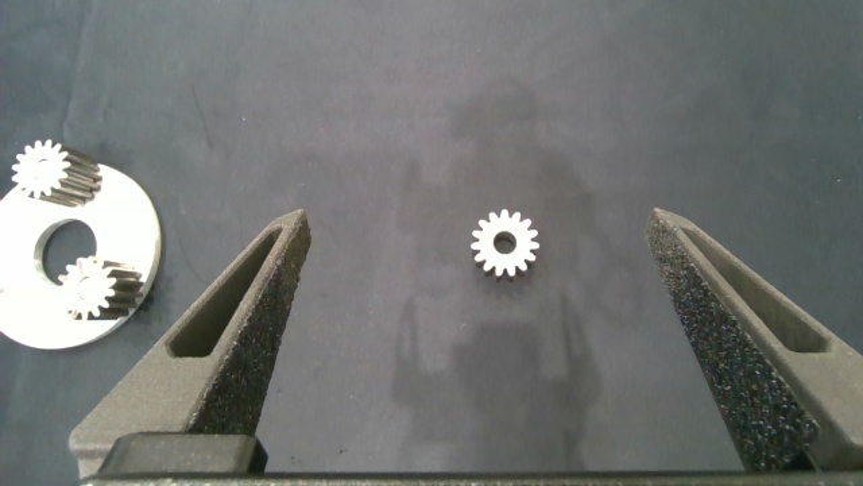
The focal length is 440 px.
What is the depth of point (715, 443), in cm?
26.9
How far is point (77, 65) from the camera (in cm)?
35.9
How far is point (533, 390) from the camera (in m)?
0.283
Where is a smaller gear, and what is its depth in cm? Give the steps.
Position in the image: (504, 245)
Edges: (486, 273), (520, 219)
Size in the image = sqrt((520 - 486)^2 + (273 - 219)^2) = 64 px
Physical size ≈ 4.1 cm
Depth = focal length * physical size / size in the image = 440 * 4.1 / 64 = 28.2 cm
